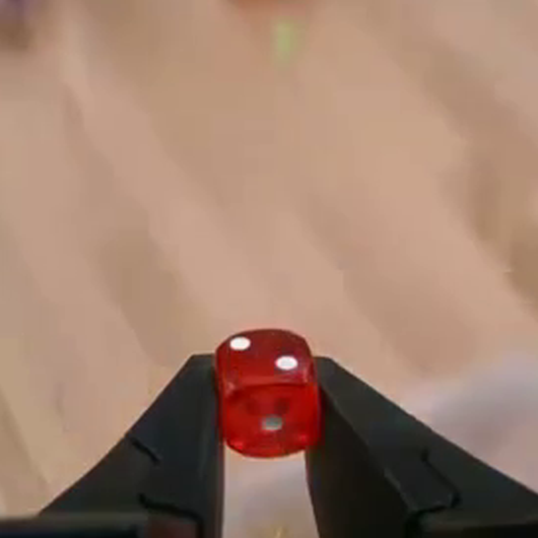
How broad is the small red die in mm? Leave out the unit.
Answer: 14
